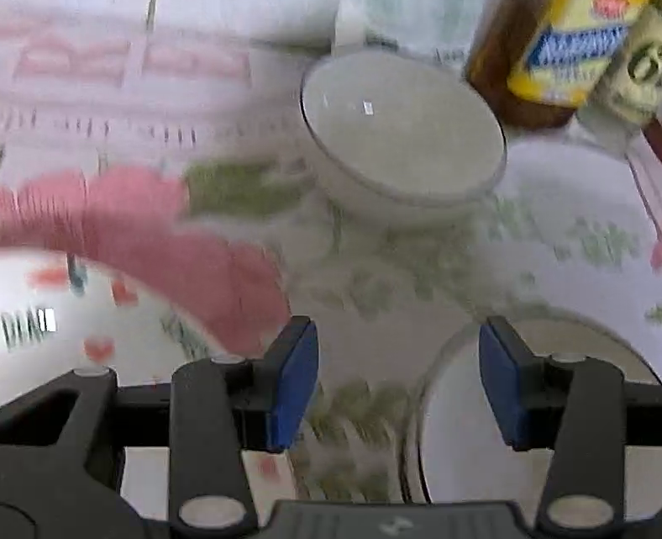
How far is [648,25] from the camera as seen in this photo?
406mm

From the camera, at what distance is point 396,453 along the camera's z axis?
0.29 m

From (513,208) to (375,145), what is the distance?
0.362 feet

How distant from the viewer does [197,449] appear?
78 millimetres

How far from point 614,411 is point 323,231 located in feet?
0.91

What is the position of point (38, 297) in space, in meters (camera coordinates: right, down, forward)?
(-0.120, 0.014, 0.240)

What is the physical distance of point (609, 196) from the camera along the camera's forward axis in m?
0.45

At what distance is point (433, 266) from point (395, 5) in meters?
0.17

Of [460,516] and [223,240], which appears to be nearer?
[460,516]

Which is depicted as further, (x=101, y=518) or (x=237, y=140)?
(x=237, y=140)

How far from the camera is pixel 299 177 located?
371 millimetres

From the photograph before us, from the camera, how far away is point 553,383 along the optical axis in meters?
0.11

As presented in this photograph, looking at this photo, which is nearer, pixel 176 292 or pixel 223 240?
pixel 176 292

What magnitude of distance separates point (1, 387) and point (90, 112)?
191mm

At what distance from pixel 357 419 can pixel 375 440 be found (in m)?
0.01

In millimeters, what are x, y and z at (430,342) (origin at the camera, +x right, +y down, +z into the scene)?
(52, 39, 328)

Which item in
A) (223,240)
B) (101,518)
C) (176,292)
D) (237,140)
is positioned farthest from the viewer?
(237,140)

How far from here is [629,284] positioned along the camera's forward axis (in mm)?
395

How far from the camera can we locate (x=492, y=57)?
1.480ft

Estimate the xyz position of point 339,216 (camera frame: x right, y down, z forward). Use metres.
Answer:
(0.005, -0.030, 0.362)

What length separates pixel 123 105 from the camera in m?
0.36

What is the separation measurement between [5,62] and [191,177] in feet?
0.51

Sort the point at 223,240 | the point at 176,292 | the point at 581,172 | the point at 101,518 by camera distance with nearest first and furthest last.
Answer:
the point at 101,518, the point at 176,292, the point at 223,240, the point at 581,172
